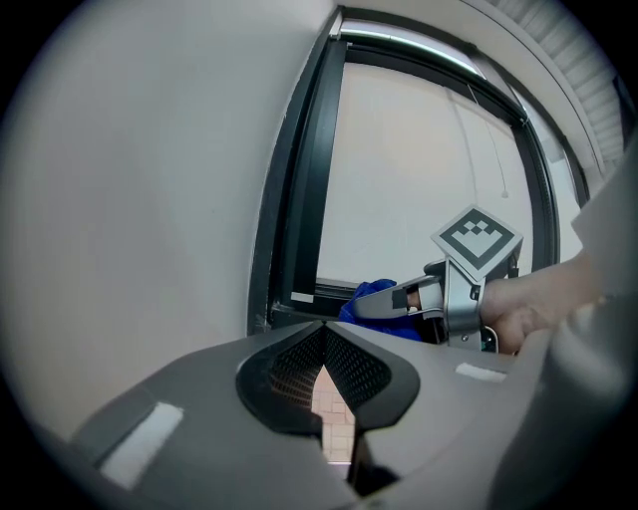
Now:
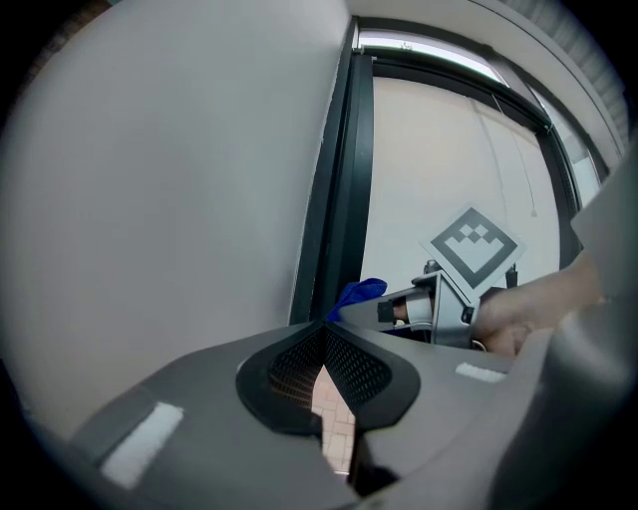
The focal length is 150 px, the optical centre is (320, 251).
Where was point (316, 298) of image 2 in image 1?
[274, 276]
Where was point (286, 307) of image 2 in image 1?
[242, 287]
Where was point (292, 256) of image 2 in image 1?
[247, 231]
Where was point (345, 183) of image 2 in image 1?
[305, 158]
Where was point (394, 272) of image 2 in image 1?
[359, 252]
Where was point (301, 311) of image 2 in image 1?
[258, 291]
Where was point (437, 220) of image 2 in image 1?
[403, 200]
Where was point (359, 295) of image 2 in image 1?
moved
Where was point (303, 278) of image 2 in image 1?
[259, 255]
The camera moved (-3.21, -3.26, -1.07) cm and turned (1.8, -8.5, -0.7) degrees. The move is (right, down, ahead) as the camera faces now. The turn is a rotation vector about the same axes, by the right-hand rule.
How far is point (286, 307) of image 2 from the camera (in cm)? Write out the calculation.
In image 1: (242, 287)
Lens distortion: too large to triangulate
Depth by eye ≈ 24.1 cm
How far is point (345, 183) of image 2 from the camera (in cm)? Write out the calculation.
In image 1: (305, 158)
Lens distortion: too large to triangulate
Depth by eye ≈ 24.8 cm
